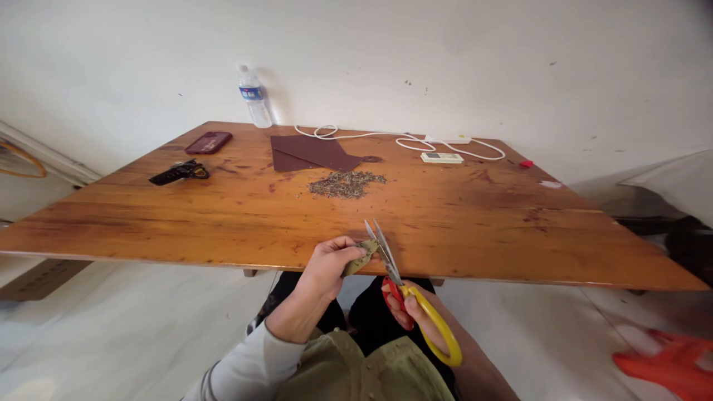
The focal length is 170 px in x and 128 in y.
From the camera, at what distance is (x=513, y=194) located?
0.448 m

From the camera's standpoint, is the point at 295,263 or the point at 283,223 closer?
the point at 295,263

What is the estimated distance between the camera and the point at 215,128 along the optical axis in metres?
0.629

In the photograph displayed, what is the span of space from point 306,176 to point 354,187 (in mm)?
133

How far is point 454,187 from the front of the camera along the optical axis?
454mm

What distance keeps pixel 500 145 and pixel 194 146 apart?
1037 millimetres

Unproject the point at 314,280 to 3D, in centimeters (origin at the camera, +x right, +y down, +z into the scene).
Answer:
(-4.0, 12.1, 20.0)

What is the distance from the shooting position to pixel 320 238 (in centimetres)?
32.0

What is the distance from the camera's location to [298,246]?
1.001 feet

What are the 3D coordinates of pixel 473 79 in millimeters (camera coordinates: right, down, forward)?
(403, -522, 565)

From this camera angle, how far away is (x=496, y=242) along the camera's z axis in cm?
33.5

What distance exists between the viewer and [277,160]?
0.498 m

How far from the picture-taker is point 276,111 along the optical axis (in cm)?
64.7

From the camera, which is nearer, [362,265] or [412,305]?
[412,305]

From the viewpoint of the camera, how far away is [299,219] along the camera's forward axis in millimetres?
349

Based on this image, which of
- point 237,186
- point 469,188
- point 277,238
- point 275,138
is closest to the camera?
point 277,238

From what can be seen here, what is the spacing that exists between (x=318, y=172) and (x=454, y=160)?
16.32 inches

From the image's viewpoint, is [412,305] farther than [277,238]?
No

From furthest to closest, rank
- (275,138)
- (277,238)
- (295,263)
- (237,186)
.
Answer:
(275,138)
(237,186)
(277,238)
(295,263)

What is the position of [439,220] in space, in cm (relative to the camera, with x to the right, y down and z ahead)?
(19.0, 5.6, 36.8)

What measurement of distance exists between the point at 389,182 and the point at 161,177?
1.715 feet

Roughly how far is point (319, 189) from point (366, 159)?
214 mm

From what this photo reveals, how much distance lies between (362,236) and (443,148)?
0.530 m
